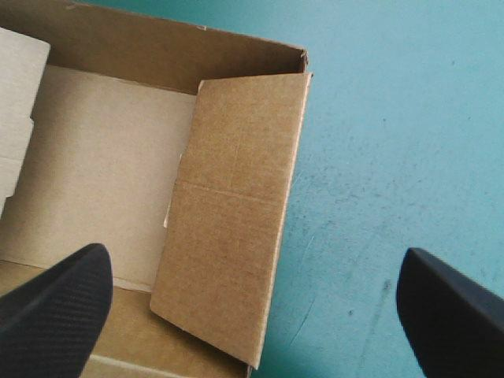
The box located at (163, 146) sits 242 mm from the gripper's fingertips.
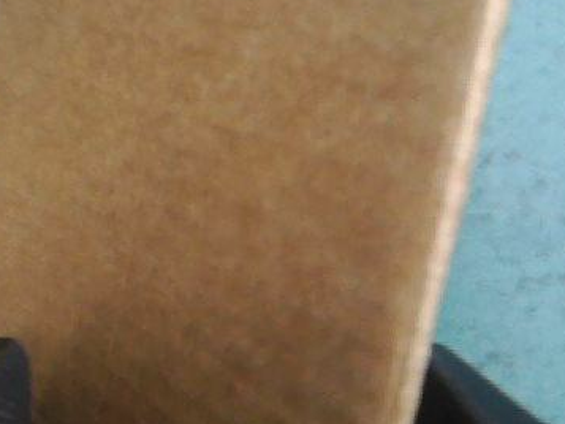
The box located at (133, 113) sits 46 mm from the gripper's fingertips.
